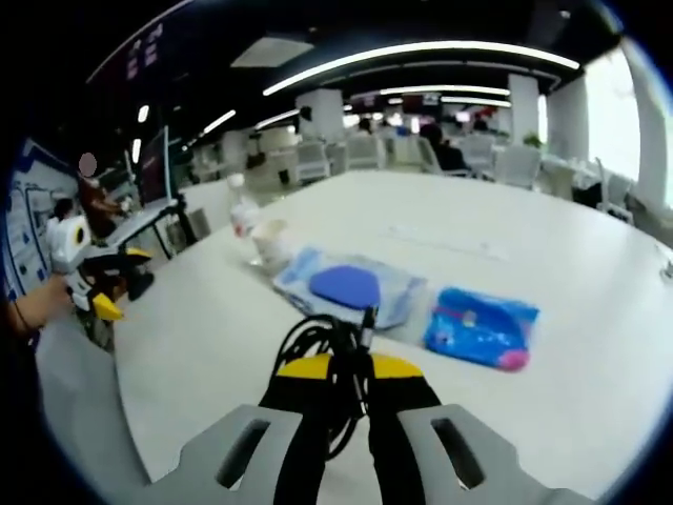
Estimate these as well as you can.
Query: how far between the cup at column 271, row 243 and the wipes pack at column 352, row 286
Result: 0.5 feet
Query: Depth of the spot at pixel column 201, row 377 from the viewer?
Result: 0.7 feet
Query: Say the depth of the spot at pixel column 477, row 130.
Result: 12.8 feet
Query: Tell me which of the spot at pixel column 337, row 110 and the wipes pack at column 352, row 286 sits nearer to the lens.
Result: the wipes pack at column 352, row 286
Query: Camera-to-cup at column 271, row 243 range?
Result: 1.1 feet
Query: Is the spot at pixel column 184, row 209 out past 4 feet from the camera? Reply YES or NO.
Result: NO
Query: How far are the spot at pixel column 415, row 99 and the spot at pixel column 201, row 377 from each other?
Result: 11.6 feet
